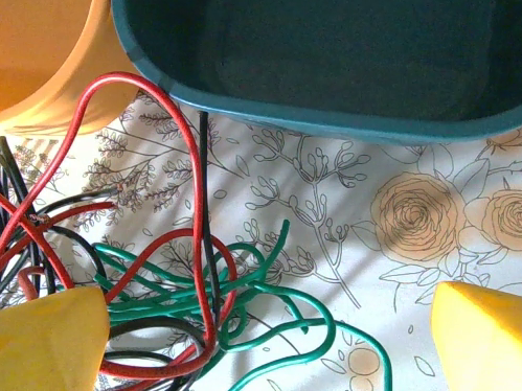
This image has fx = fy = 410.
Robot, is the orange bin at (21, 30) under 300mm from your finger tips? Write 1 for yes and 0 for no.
1
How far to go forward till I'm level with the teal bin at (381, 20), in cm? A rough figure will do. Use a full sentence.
Depth-wise, along the approach, the teal bin at (381, 20) lies in front of the fingers by 13cm.
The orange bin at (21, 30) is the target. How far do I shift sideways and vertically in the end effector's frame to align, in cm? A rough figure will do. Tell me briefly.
Move the gripper 14cm left and 4cm up.
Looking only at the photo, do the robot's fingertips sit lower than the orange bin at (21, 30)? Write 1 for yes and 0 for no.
1.
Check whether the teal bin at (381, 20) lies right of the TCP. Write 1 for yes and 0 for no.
1
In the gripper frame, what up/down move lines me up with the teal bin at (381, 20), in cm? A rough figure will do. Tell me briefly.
Shift 5cm up.
